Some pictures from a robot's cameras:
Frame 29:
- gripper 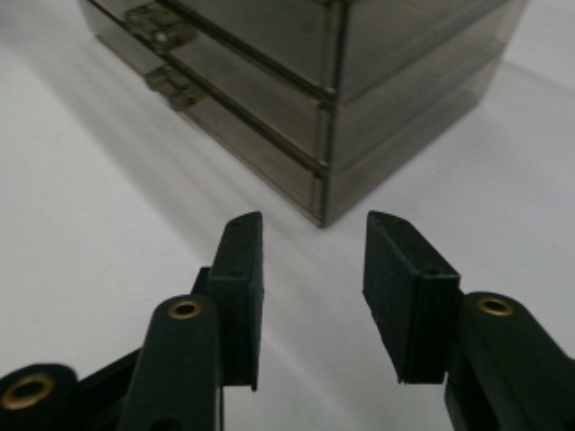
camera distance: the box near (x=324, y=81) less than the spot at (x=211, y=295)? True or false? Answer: False
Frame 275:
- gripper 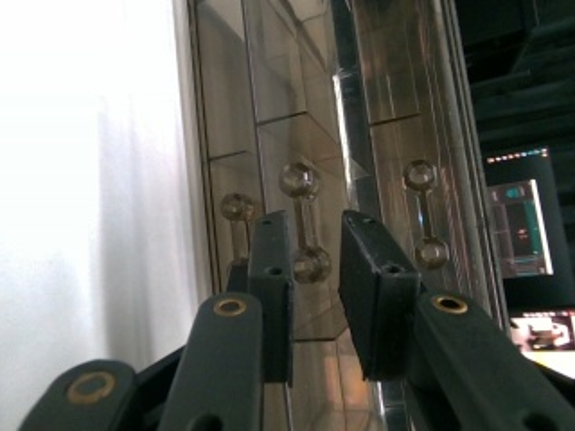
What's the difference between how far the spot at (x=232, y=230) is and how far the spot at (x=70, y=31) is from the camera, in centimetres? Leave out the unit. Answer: 3.8
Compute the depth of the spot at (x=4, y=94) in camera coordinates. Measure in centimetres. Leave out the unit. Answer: 8.9
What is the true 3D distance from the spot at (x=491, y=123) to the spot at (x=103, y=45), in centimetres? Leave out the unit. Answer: 186.7
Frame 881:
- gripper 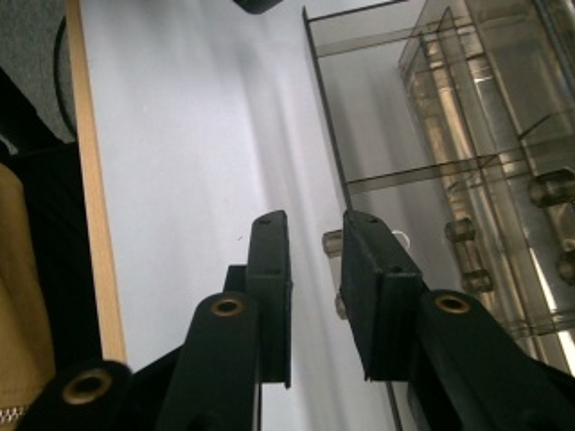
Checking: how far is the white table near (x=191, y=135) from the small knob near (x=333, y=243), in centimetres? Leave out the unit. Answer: 11.4
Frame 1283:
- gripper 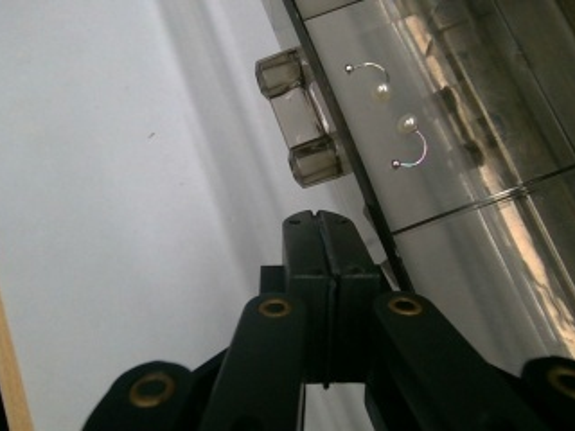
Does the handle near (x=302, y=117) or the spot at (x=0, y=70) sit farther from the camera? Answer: spot at (x=0, y=70)
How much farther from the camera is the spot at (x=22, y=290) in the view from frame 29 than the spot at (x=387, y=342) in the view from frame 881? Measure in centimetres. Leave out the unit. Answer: 8.8
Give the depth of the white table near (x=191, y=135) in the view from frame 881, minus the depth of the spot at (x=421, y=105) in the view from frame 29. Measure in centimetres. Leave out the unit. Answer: 4.9
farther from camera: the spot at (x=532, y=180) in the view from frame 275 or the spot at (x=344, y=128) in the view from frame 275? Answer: spot at (x=532, y=180) in the view from frame 275
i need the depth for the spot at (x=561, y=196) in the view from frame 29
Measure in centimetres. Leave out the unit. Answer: 18.9
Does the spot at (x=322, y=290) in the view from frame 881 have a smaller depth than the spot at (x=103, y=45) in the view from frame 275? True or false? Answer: False
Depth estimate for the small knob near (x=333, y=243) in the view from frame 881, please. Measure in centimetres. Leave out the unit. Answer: 15.3
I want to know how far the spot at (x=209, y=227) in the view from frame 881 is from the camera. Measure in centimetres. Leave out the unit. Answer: 21.0
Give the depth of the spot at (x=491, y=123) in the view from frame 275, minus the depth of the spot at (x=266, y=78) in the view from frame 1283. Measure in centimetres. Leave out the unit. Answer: 159.7
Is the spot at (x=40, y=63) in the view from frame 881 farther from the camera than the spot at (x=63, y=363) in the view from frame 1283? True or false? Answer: True
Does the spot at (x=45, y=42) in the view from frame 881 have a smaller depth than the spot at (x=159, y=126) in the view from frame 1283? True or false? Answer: False
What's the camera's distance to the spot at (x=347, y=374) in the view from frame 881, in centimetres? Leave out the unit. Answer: 19.2
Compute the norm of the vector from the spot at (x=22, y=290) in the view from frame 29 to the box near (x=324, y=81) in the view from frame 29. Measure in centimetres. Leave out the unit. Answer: 15.4
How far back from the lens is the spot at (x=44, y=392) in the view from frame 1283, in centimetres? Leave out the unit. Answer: 12.9
